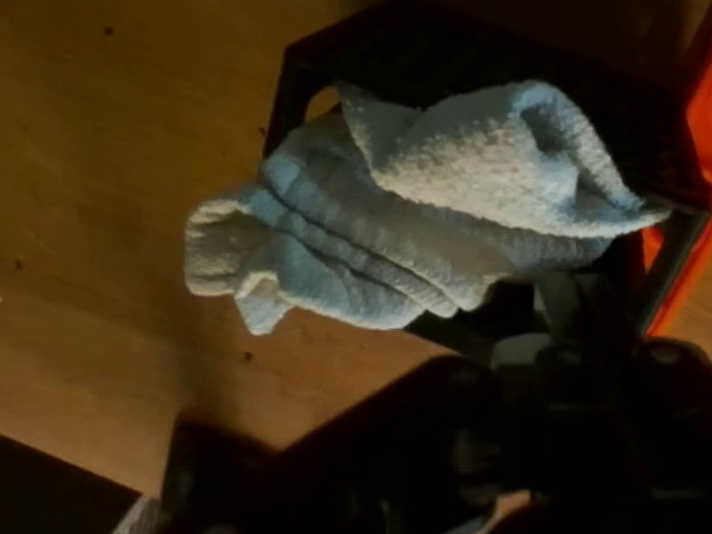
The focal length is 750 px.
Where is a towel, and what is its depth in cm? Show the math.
Position in the image: (410, 245)
Edge pixels: (191, 213), (639, 196)
Span in pixels = sqrt((639 - 191)^2 + (213 - 196)^2) = 448 px
Real span ≈ 13.3 cm
Distance from the camera = focal length * real span / span in pixels = 750 * 13.3 / 448 = 22.3 cm
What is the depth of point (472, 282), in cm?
23.2
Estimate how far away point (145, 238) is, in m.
0.431
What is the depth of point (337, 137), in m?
0.240
